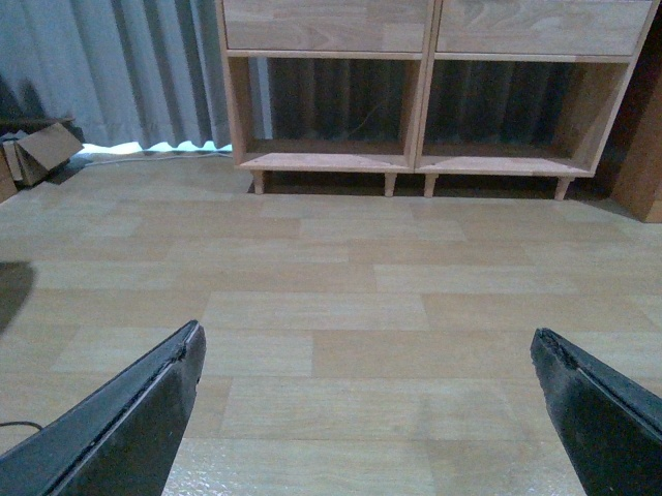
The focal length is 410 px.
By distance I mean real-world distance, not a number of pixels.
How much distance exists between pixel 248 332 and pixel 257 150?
0.948 m

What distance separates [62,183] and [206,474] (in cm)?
137.9

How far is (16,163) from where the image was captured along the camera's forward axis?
1.446m

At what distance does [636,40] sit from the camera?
1174 mm

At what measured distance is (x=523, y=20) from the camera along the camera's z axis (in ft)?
3.784

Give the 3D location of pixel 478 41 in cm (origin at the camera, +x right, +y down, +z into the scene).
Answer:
(43.0, -61.6, 119.1)

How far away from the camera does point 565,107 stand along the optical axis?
5.346ft

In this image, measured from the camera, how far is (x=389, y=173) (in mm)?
1475

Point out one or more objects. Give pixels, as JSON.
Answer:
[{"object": "cardboard box", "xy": [42, 151]}]

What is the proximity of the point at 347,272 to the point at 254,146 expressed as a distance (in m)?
0.851

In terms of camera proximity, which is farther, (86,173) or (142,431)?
(86,173)

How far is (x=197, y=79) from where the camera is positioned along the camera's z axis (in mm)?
1709

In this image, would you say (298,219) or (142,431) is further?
(298,219)

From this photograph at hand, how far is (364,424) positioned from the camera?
0.670 m

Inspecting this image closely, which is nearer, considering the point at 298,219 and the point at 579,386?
the point at 579,386

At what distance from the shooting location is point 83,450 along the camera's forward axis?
0.062 m

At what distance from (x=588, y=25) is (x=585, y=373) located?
143.0 cm

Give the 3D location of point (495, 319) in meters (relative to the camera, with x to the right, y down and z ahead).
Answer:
(0.359, 0.144, 0.892)
